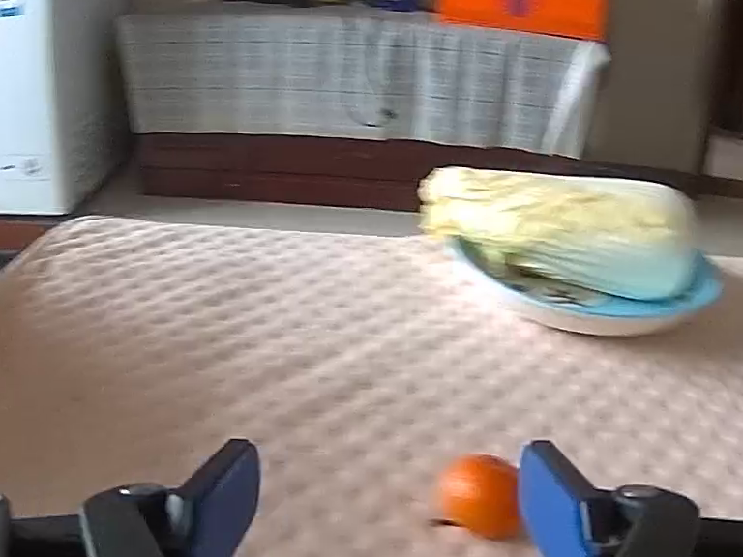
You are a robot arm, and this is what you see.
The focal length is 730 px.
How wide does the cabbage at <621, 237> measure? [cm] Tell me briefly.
The estimated width of the cabbage at <621, 237> is 7.4 cm.
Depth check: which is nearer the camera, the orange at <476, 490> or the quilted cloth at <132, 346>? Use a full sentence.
Of the two, the orange at <476, 490> and the quilted cloth at <132, 346>, the one nearest the camera is the orange.
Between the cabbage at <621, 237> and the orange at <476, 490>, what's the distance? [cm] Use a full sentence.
The distance of the cabbage at <621, 237> from the orange at <476, 490> is about 25.0 cm.
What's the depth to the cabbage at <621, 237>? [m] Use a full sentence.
The distance from the camera to the cabbage at <621, 237> is 0.485 m.
